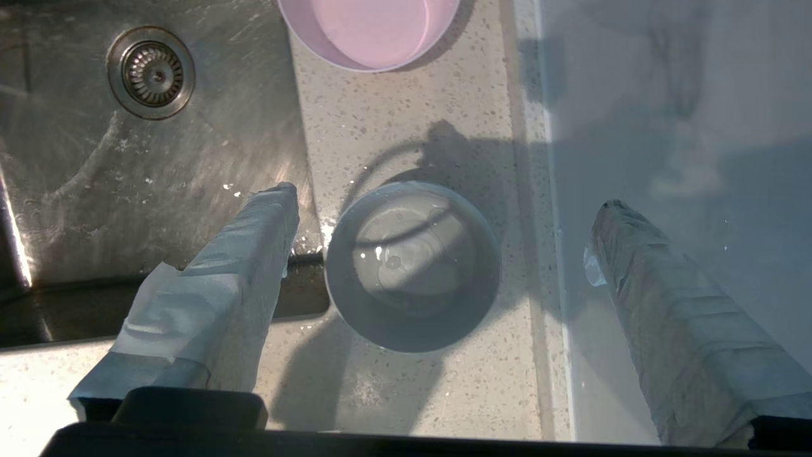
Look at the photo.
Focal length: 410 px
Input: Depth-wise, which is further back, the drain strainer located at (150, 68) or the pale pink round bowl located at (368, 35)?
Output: The drain strainer
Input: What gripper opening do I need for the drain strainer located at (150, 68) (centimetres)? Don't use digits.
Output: Twelve centimetres
